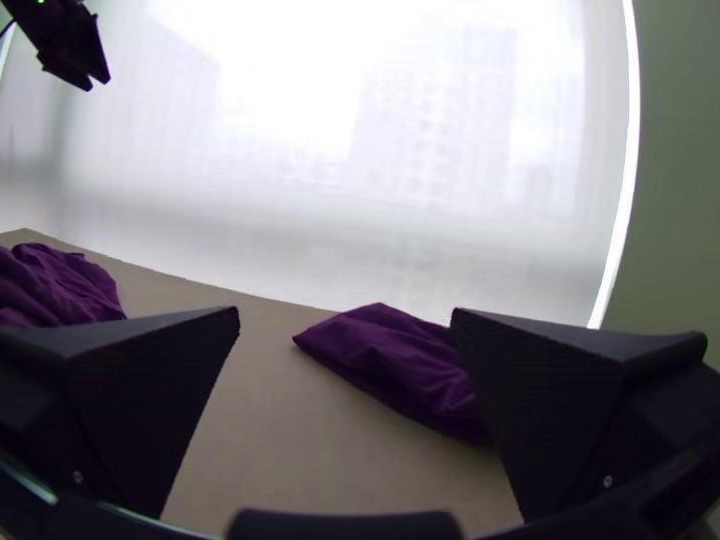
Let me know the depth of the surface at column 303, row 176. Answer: It's roughly 62.0 cm from the lens.
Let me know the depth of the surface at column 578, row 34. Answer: It's roughly 50.5 cm from the lens.
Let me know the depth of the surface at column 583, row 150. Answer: It's roughly 58.1 cm from the lens.
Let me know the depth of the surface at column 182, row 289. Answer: It's roughly 54.0 cm from the lens.
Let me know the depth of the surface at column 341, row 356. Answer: It's roughly 39.3 cm from the lens.
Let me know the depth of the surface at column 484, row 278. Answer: It's roughly 66.0 cm from the lens.
